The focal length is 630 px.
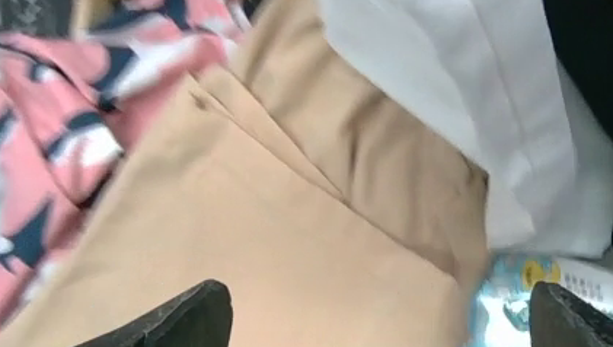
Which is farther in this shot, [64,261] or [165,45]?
[165,45]

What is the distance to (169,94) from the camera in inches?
18.68

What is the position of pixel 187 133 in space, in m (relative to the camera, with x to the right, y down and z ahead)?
(-0.073, -0.024, 0.417)

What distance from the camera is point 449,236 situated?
0.355 m

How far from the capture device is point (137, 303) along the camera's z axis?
0.408m

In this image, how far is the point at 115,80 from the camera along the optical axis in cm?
48.2

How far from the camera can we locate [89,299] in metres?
0.425

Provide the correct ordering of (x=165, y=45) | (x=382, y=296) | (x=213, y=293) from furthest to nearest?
(x=165, y=45)
(x=382, y=296)
(x=213, y=293)

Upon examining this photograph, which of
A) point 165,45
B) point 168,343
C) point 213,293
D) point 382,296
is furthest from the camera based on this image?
point 165,45

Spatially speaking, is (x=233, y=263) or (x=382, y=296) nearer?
(x=382, y=296)

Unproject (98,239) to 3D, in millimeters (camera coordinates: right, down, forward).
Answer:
(-131, 43, 428)

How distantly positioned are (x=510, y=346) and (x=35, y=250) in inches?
12.39

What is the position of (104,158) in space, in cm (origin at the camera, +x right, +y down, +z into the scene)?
(-13.4, -0.9, 45.5)

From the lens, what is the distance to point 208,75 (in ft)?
1.384

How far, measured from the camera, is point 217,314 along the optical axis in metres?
0.142

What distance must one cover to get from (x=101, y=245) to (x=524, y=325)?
10.63 inches

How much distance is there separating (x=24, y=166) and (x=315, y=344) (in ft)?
0.778

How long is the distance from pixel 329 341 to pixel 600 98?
205 millimetres

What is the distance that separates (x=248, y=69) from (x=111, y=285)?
0.530ft

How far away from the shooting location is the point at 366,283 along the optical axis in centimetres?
34.7

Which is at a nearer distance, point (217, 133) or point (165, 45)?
point (217, 133)

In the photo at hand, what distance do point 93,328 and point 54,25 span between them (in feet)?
0.939

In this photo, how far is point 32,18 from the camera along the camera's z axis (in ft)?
1.961
